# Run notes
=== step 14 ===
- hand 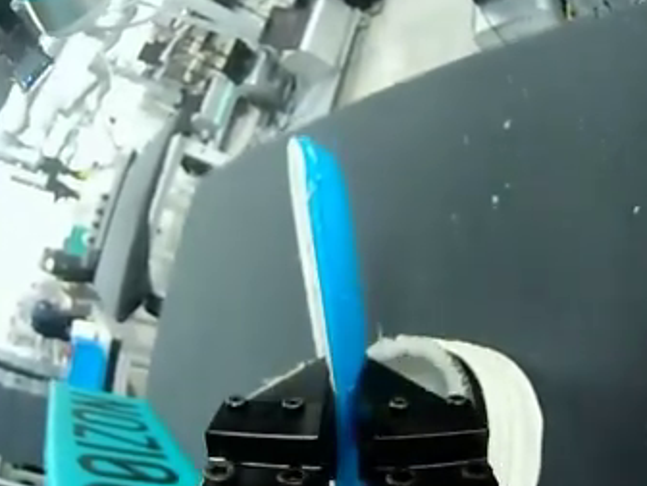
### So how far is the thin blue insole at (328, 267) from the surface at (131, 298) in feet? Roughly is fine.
~4 feet

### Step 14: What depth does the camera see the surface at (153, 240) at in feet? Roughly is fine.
~4 feet

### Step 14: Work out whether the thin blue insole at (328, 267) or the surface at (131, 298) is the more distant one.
The surface at (131, 298)

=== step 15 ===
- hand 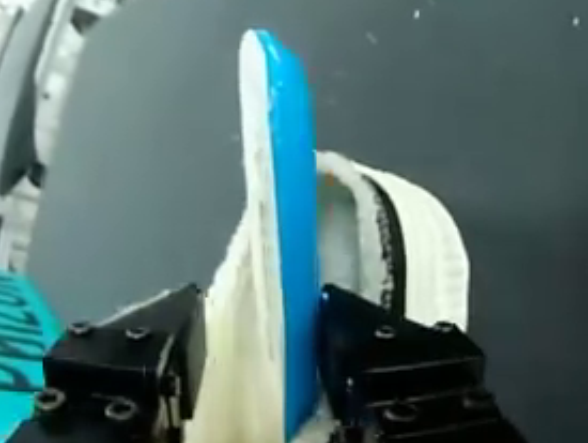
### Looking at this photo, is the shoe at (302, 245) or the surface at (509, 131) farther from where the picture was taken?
The surface at (509, 131)

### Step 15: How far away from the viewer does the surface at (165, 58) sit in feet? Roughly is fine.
~1 foot

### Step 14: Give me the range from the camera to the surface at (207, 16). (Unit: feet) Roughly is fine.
~6 feet

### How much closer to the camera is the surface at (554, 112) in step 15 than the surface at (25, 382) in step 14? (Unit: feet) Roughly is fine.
4 feet

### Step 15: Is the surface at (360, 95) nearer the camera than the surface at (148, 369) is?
No

